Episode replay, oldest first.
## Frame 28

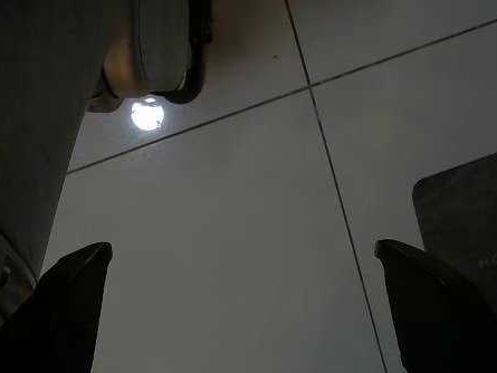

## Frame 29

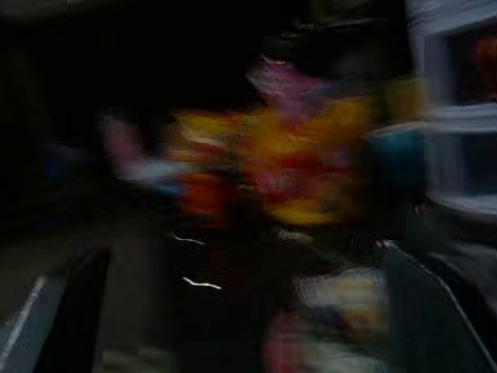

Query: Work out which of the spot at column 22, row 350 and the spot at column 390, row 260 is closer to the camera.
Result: The spot at column 22, row 350
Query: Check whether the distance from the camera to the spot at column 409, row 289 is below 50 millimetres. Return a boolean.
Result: False
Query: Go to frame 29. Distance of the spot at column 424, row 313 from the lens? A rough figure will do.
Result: 91 millimetres
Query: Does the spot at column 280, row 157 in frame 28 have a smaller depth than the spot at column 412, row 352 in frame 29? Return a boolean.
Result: False
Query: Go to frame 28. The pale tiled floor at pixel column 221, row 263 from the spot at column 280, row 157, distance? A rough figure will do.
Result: 171 millimetres
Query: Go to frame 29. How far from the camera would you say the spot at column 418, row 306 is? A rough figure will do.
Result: 94 millimetres
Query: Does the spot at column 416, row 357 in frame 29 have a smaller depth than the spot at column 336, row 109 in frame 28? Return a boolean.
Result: True
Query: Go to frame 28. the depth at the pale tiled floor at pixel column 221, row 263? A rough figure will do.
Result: 630 millimetres
